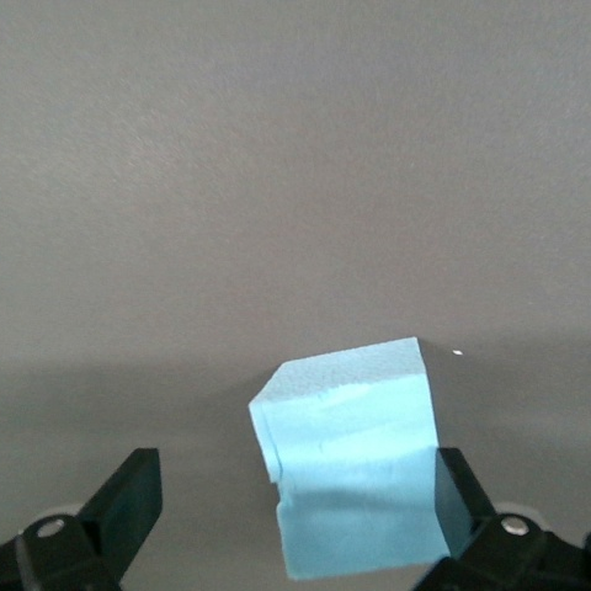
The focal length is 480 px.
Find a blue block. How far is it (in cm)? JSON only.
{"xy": [345, 418], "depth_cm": 14.5}
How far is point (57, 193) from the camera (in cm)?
20.9
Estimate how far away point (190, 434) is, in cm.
21.6
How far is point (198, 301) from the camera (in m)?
0.209
